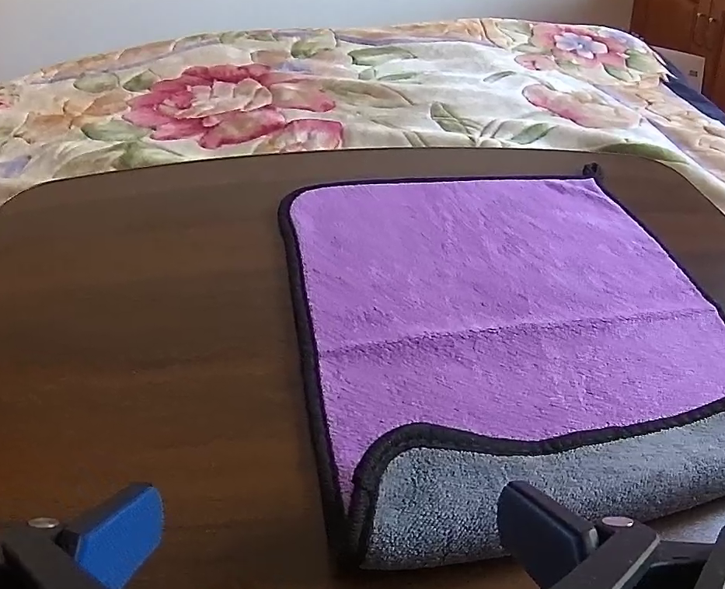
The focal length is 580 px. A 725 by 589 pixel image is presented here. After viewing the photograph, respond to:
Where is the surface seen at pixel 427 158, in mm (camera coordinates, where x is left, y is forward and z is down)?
(-59, 511, -122)

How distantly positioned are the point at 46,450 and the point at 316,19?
5.142 ft

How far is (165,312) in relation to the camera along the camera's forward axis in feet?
1.092

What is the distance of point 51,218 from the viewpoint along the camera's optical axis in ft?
1.393

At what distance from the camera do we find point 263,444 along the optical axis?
0.854ft

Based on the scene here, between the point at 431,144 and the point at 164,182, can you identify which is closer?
the point at 164,182

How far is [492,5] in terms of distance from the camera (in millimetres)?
1593

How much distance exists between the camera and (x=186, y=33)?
4.909ft

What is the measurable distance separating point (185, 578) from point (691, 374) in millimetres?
293

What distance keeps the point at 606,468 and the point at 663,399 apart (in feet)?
0.260

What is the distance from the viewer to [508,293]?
0.352 metres

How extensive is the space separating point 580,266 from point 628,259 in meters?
0.045

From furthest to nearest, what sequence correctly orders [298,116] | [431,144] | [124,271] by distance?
[298,116] > [431,144] > [124,271]

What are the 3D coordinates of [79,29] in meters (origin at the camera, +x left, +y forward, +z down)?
(0.797, 1.408, -0.791)

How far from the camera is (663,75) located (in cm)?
87.2

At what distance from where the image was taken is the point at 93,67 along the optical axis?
31.95 inches

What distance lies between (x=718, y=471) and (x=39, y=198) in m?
0.538

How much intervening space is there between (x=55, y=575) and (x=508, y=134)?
0.609 meters

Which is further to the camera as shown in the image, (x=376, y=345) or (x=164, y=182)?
(x=164, y=182)

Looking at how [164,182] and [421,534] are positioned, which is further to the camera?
[164,182]

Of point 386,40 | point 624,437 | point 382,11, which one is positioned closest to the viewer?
point 624,437

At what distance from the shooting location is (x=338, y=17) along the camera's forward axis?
155.4 centimetres

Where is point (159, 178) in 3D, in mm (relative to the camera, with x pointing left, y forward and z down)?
(174, 476, -104)
